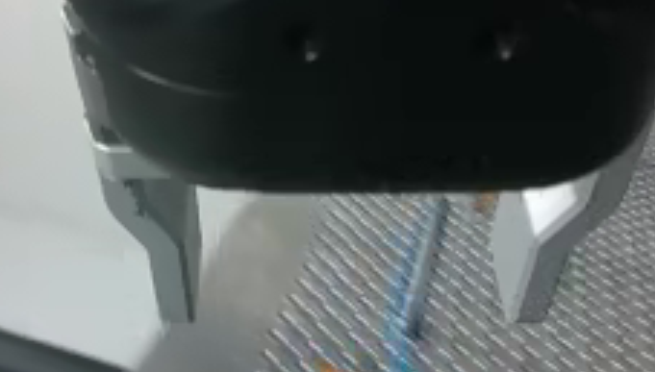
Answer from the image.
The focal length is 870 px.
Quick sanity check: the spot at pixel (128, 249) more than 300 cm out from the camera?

no

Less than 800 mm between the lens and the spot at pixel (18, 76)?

no

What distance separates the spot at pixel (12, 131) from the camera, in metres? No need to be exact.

1.72

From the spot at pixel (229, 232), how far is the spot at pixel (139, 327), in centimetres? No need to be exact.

106

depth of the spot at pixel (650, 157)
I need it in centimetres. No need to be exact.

84

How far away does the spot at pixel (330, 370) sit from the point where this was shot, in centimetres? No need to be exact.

47

